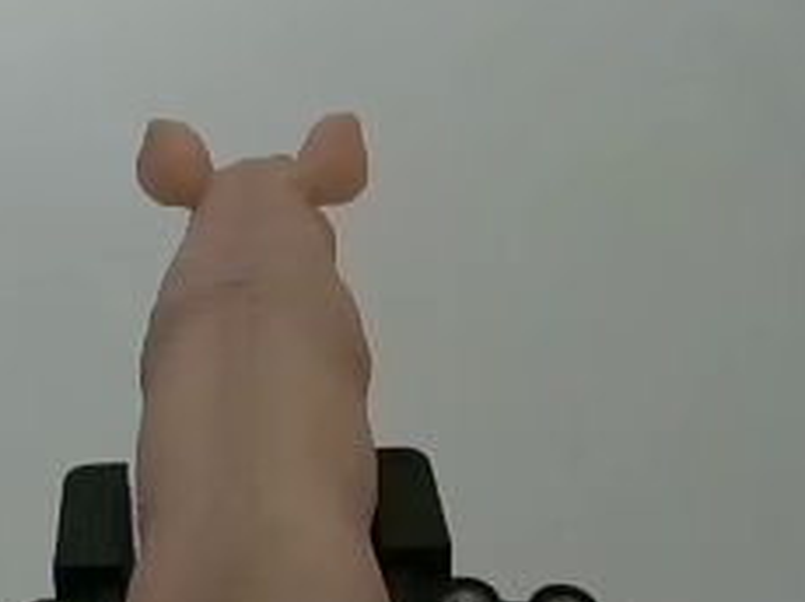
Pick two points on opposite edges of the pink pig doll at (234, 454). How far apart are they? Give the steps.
Real size ≈ 2.6 cm
Edge pixels: (133, 458), (371, 449)
Size in pixels = √((371 − 133)² + (458 − 449)²) = 238 px
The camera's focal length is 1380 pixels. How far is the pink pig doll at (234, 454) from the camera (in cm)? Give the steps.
Depth = focal length × real size ÷ size in pixels = 1380 × 2.6 ÷ 238 = 15.1 cm
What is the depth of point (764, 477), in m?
0.27
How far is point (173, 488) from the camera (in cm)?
14.8
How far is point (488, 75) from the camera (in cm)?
36.9
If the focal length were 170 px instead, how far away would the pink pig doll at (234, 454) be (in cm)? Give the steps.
Depth = focal length × real size ÷ size in pixels = 170 × 2.6 ÷ 238 = 1.9 cm
